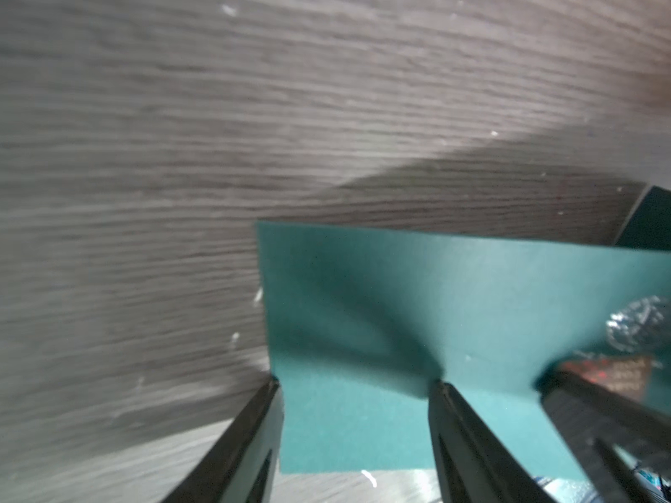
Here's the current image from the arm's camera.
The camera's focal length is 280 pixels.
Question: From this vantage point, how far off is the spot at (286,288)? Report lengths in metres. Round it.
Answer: Roughly 0.08 m.

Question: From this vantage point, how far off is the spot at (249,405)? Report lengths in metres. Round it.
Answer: Roughly 0.08 m.

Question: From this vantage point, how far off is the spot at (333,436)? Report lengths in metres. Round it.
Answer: Roughly 0.11 m.

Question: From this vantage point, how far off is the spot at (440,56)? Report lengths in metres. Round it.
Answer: Roughly 0.06 m.

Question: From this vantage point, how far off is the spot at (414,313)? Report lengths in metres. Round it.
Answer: Roughly 0.09 m.

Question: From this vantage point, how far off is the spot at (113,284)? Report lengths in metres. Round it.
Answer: Roughly 0.06 m.

